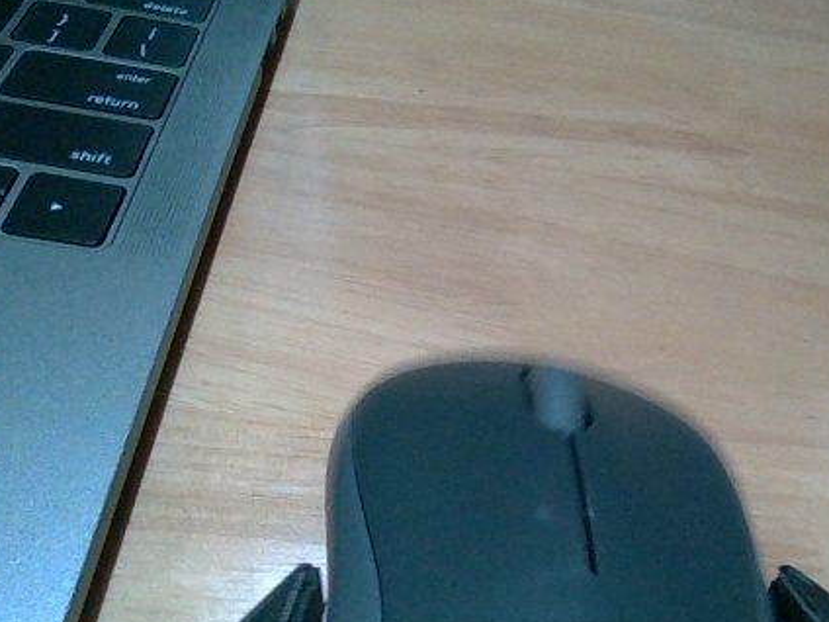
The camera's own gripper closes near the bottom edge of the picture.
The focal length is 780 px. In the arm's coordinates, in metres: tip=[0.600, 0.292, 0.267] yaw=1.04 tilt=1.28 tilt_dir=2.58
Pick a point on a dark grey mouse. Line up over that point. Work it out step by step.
Dark grey mouse: pixel (544, 589)
Spot straight below the gripper: (536, 596)
Error right in the image ≈ -0.003 m
Error up in the image ≈ -0.007 m
Image right, in the arm's axes = (cos(yaw), sin(yaw)) = (cos(1.04), sin(1.04)) = (0.506, 0.862)
Image up, in the arm's axes = (-sin(yaw), cos(yaw)) = (-0.862, 0.506)
Move = error right × image right + error up × image up = -0.003 × (0.506, 0.862) + (-0.007) × (-0.862, 0.506) = (0.005, -0.006) m
New position = tip + move = (0.600, 0.292) + (0.005, -0.006) = (0.605, 0.286) m
Distance to move = √(0.005² + (-0.006)²) = 0.008 m
Already lined up (within 0.02 m)? 0.008 < 0.02, so yes
